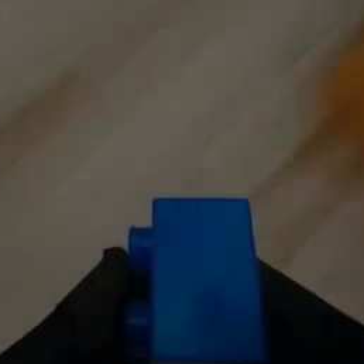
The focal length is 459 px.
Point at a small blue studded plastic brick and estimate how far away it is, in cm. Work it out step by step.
Location: (203, 284)
Edge pixels: (134, 299), (260, 299)
Span in pixels = 260 - 134 = 126 px
True span ≈ 2.3 cm
Depth = focal length × true span / span in pixels = 459 × 2.3 / 126 = 8.4 cm
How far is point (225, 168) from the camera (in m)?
0.293
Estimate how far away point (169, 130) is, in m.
0.284
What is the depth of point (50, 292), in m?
0.256
